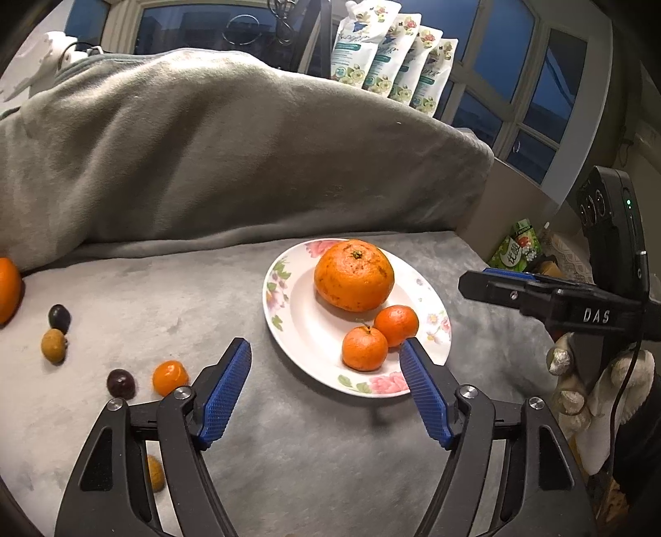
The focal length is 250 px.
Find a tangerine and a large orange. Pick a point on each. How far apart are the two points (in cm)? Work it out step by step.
Tangerine: pixel (363, 343), depth ~ 18.5 cm
Large orange: pixel (354, 276), depth ~ 20.9 cm
Difference across the image ~ 5.0 cm
Depth difference = 20.9 - 18.5 = 2.4 cm
Total distance = sqrt(difference across the image**2 + depth difference**2) = sqrt(5.0**2 + 2.4**2) = 5.5 cm
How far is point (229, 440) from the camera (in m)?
0.134
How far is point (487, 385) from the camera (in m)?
0.208
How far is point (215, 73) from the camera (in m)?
0.156
